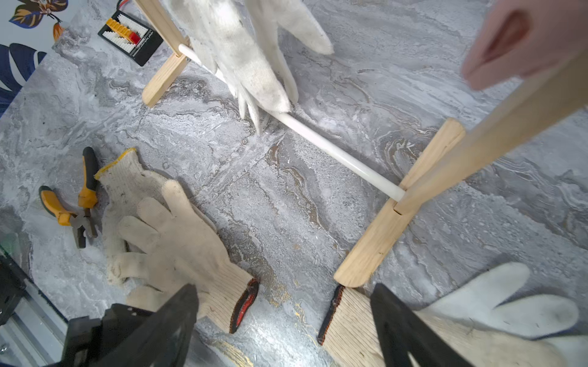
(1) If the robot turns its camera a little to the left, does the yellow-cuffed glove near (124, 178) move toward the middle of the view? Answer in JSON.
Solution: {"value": "yes"}
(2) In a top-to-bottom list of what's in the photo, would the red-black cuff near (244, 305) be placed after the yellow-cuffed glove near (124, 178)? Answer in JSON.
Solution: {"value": "yes"}
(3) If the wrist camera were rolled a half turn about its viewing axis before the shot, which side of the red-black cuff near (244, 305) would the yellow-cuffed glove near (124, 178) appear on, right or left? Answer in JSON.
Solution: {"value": "right"}
